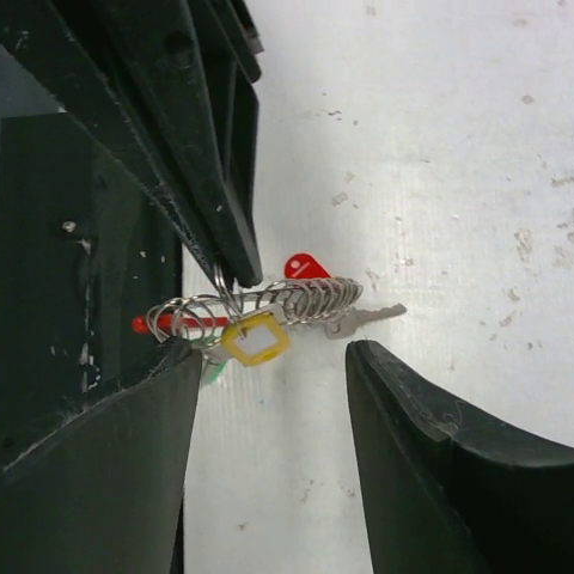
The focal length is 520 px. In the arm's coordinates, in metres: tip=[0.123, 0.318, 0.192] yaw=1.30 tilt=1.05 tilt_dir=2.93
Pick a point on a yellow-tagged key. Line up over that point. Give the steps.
Yellow-tagged key: at (254, 340)
Where the gripper would land: (306, 367)
Error right in the picture ≈ -0.011 m
Error up in the picture ≈ 0.006 m
Picture right, in the arm's axes = (cos(yaw), sin(yaw)) = (cos(1.30), sin(1.30)) = (0.267, 0.964)
Picture up, in the arm's axes = (-sin(yaw), cos(yaw)) = (-0.964, 0.267)
Move = error right · picture right + error up · picture up = -0.011 · (0.267, 0.964) + 0.006 · (-0.964, 0.267) = (-0.009, -0.009) m
New position = tip + move = (0.123, 0.318) + (-0.009, -0.009) = (0.114, 0.309) m
Length of the move = √((-0.009)² + (-0.009)²) = 0.013 m
Lined up before moving (within 0.02 m)? 0.013 < 0.02, so yes
